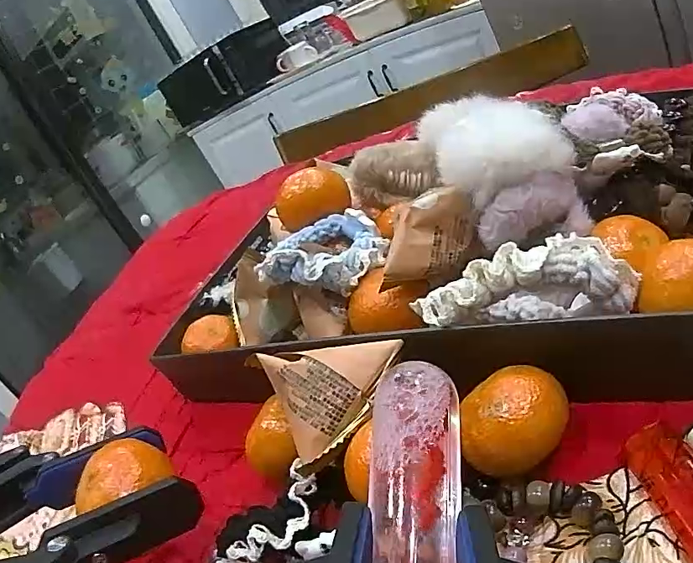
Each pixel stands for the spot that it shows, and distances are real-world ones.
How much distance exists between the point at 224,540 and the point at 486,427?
0.100 m

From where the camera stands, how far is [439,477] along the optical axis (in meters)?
0.107

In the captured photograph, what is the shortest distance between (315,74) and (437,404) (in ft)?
6.035

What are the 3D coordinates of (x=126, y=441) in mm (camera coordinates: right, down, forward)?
(-79, 52, 163)

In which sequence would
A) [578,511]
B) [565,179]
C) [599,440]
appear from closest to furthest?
[578,511] < [599,440] < [565,179]

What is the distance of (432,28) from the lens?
1.531 meters

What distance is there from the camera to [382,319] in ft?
0.710

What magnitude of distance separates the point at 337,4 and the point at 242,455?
208.5 cm

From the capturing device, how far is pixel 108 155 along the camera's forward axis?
1.941m

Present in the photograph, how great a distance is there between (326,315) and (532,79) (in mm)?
639

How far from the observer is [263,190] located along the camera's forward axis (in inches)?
24.17

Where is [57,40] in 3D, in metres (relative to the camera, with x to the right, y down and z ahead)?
(-1.201, -1.053, 1.733)

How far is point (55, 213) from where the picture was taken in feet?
5.545

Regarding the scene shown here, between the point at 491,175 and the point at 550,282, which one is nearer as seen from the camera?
the point at 550,282

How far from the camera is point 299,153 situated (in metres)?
0.788

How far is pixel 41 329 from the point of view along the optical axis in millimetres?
1575

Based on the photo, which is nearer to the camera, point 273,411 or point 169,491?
point 169,491

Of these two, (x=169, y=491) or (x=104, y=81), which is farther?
(x=104, y=81)

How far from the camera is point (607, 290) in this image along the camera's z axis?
15.0 centimetres

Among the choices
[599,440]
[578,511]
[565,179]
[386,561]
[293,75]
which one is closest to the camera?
[386,561]

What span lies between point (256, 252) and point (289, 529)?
151 millimetres

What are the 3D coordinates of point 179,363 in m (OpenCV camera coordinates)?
(-0.093, 0.042, 0.274)

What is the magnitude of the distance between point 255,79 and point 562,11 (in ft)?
4.089
